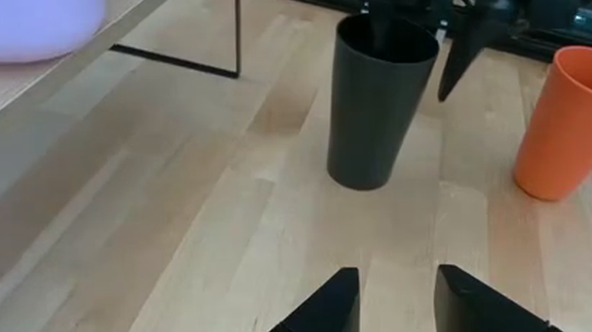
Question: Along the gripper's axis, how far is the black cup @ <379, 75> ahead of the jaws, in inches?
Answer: ~9.6 in.

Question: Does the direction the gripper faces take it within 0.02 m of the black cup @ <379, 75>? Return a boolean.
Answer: False

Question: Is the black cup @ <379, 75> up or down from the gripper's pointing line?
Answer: Up.

